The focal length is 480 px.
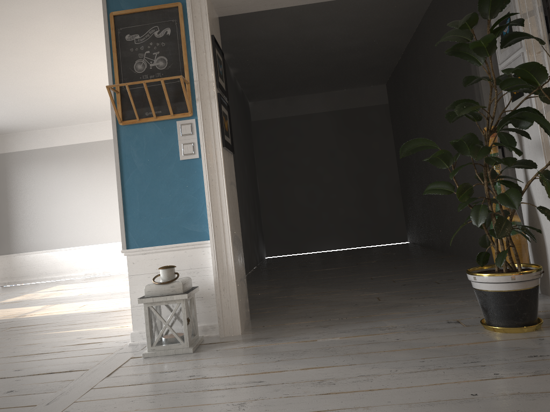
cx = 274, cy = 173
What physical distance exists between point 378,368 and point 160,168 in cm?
181

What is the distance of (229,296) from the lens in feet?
9.64

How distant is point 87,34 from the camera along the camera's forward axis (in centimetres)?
537

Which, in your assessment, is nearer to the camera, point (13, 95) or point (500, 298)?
point (500, 298)

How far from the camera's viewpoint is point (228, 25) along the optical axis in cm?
557

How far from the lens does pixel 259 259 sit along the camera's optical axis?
7.86 m

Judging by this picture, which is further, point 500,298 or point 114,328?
point 114,328

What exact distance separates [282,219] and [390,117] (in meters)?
2.80

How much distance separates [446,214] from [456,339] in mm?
3938

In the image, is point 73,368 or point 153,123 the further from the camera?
point 153,123

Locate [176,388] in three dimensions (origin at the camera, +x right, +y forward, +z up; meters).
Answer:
(-0.43, 2.06, -0.93)

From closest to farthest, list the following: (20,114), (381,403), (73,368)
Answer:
1. (381,403)
2. (73,368)
3. (20,114)

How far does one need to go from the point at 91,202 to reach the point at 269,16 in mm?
5731

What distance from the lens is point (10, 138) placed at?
31.4 ft

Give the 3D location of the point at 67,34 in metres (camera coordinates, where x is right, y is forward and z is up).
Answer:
(-2.32, 5.33, 1.56)

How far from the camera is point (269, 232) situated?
29.5ft

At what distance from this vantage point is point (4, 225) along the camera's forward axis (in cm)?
940

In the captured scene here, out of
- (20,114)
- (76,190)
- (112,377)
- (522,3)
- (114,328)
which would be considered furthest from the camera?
(76,190)

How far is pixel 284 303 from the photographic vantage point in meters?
3.81

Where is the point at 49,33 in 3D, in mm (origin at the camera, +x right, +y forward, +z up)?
(-2490, 5252, 1550)

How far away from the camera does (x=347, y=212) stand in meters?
8.89

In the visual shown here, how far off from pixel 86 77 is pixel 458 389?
646 centimetres

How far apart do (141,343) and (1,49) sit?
168 inches
